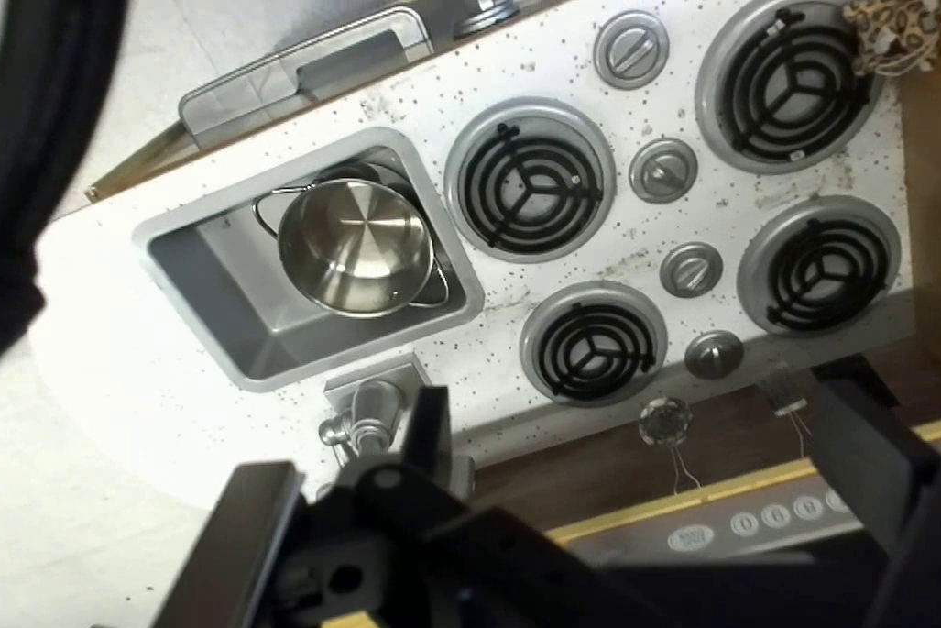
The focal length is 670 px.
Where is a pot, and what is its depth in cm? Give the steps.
Position in the image: (355, 247)
Edges: (287, 209), (424, 286)
Apparent span = sqrt((424 - 287)**2 + (286 - 209)**2) = 157 px
Actual span ~ 12.7 cm
Depth = focal length * actual span / apparent span = 670 * 12.7 / 157 = 54.2 cm
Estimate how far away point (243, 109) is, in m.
0.592
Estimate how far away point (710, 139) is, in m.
0.495
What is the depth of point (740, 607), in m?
0.088
